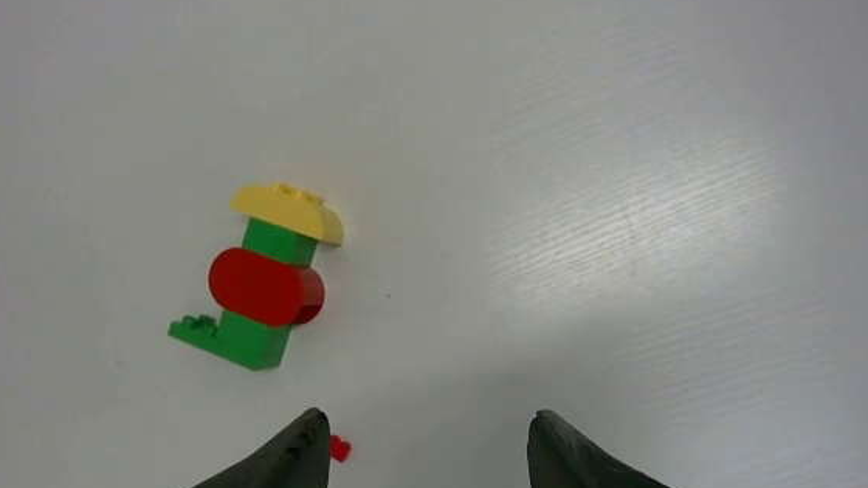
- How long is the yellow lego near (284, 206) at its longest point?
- 2.4 in
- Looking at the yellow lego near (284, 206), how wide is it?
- 0.9 in
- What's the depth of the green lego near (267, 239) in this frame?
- 13.5 in
